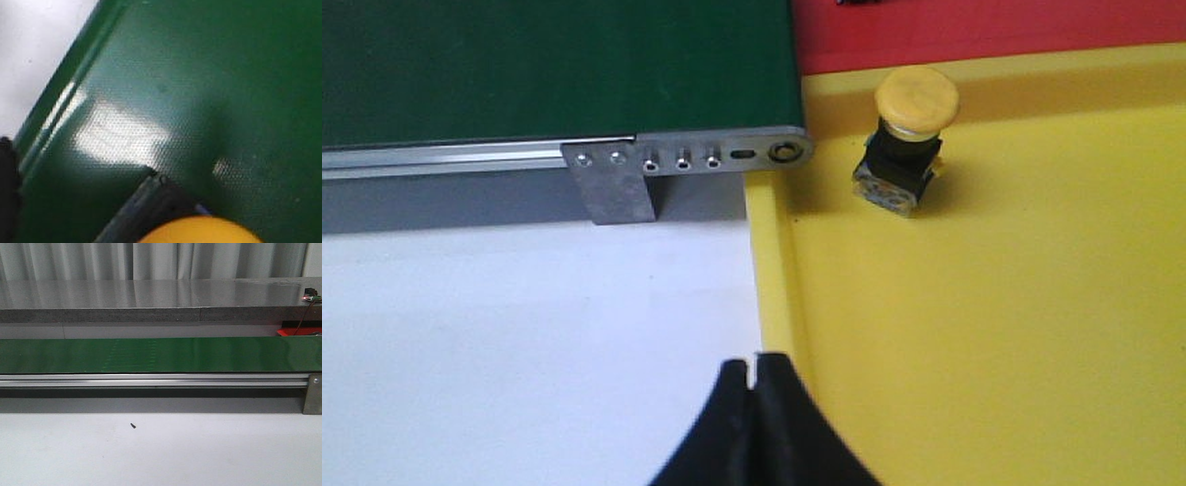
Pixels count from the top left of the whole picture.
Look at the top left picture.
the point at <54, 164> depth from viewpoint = 19.9 cm
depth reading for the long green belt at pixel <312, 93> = 21.3 cm
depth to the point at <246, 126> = 20.9 cm
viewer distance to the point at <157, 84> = 20.4 cm
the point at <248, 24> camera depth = 20.9 cm
